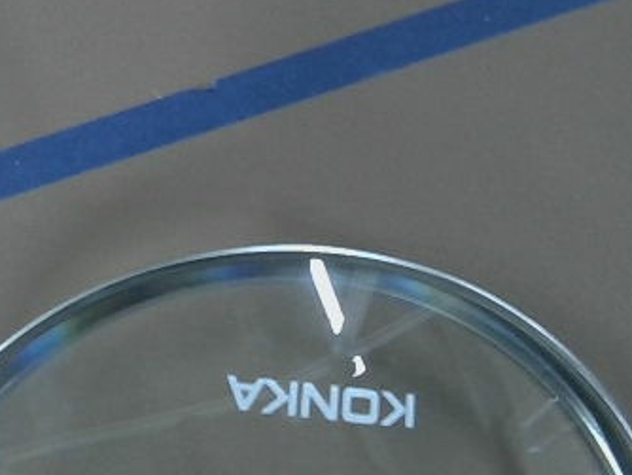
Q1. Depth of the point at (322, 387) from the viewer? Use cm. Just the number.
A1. 20.1

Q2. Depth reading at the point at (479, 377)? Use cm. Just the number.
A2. 20.4

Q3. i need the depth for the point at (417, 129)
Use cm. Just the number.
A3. 20.1

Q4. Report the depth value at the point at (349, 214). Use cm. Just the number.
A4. 20.2

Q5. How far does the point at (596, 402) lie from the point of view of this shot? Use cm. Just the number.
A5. 20.4

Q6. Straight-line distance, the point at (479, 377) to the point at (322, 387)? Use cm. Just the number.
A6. 3.6

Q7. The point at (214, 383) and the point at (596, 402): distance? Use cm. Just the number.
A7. 8.7

